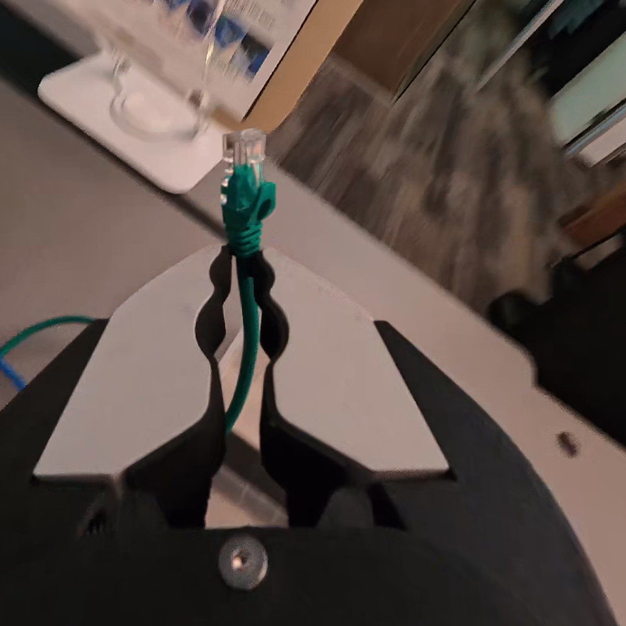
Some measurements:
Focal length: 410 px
deeper object, the spot at pixel x=499, y=126 vs the spot at pixel x=496, y=580 ... The spot at pixel x=499, y=126
distance camera to the spot at pixel x=290, y=457 ... 0.074 meters
camera range to the spot at pixel x=258, y=453 ... 0.394 meters
deeper object, the spot at pixel x=210, y=124 vs the spot at pixel x=299, y=485 ... The spot at pixel x=210, y=124
